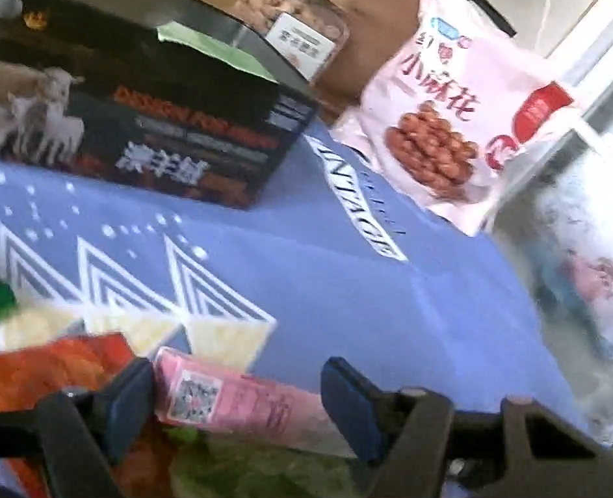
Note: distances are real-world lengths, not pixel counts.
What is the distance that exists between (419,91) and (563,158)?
35.1 centimetres

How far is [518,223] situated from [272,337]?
0.635 meters

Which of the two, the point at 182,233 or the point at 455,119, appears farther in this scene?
the point at 455,119

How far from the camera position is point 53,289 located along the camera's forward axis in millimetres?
162

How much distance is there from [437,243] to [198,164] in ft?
0.916

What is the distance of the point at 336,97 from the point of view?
54.3cm

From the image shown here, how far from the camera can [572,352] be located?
63.7cm

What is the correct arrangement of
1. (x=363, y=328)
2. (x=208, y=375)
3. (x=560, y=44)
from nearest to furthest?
(x=208, y=375), (x=363, y=328), (x=560, y=44)

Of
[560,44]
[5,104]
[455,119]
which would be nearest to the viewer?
[5,104]

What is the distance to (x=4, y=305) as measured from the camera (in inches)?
5.29

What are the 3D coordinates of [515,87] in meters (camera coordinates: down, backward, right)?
(-0.177, -0.481, 0.235)

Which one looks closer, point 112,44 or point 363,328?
point 112,44

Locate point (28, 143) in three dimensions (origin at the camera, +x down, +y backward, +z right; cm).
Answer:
(-4.9, -19.0, -12.4)

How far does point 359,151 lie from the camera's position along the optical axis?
54.6 centimetres

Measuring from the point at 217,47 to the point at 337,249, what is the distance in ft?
0.547

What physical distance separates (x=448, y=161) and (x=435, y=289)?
0.642ft

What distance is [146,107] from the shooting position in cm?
21.0

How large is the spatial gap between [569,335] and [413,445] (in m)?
0.689

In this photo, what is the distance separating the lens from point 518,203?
74.5 cm

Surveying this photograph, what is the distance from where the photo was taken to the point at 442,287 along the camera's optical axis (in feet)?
1.269

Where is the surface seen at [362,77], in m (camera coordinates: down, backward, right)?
(-0.197, -0.531, 0.068)

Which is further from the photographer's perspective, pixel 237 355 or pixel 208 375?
pixel 237 355

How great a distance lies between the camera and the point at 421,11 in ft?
1.563
